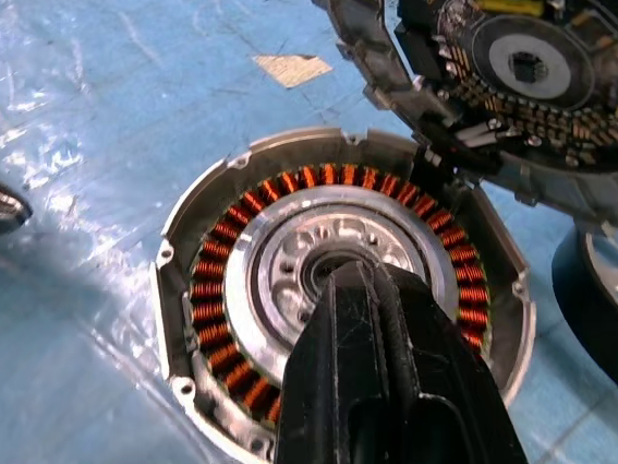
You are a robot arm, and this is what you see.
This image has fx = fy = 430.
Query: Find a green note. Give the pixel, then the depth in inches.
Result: Can't see any green note
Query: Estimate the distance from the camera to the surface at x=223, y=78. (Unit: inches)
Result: 8 inches
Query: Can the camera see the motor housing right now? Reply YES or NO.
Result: YES
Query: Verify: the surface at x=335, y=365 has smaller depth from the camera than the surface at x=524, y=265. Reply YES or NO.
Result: YES
